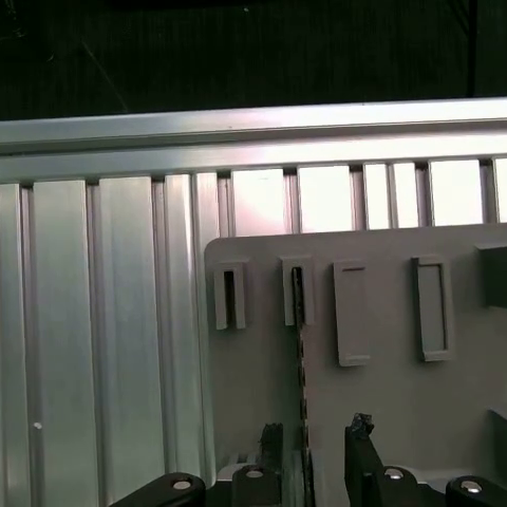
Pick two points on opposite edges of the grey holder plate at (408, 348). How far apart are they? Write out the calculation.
True size ≈ 13.7 cm
Opposite edges: (399, 229), (412, 466)
Apparent size = √((412 - 399)² + (466 - 229)²) = 237 px
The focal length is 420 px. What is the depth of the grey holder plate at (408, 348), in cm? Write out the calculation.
Depth = focal length · true size / apparent size = 420 · 13.7 / 237 = 24.3 cm
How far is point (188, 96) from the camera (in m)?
1.072
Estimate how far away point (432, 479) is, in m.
0.237
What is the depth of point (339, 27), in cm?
107.8
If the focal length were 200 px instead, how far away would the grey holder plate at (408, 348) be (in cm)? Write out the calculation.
Depth = focal length · true size / apparent size = 200 · 13.7 / 237 = 11.6 cm
